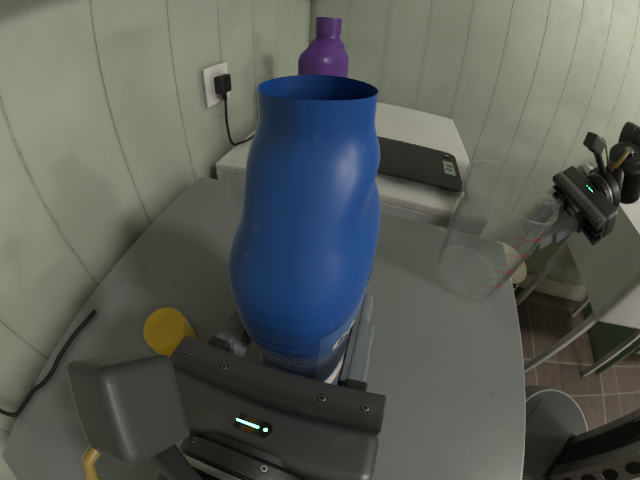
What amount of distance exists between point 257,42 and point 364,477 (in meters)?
0.800

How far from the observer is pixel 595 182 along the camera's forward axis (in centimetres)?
24.0

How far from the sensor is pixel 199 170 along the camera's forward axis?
53.3cm

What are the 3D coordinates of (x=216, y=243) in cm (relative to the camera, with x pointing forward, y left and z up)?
(37.0, 14.6, -0.5)

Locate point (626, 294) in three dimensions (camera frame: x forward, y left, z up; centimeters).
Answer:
(48.7, -101.4, -18.0)

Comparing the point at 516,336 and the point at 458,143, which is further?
the point at 458,143

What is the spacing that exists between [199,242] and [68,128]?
0.818 feet

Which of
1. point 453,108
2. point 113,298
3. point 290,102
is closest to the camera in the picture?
point 290,102

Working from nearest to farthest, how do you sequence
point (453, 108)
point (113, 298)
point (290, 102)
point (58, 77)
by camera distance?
point (290, 102)
point (58, 77)
point (113, 298)
point (453, 108)

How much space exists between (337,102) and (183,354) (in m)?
0.135

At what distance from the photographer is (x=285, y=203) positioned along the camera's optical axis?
0.089 m

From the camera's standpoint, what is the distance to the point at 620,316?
549 millimetres

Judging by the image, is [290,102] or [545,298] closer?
[290,102]

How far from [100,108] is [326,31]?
0.452 metres

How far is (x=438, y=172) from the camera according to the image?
507 mm

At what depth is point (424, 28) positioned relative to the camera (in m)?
0.729

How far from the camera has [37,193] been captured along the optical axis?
0.202 meters

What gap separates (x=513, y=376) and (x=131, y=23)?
68.0cm

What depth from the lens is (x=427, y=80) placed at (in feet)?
2.831

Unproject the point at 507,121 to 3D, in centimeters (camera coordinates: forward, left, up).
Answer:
(84.8, -74.4, 47.0)

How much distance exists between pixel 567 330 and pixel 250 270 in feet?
6.274

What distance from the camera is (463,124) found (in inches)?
36.59

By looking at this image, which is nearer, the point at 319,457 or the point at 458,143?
the point at 319,457
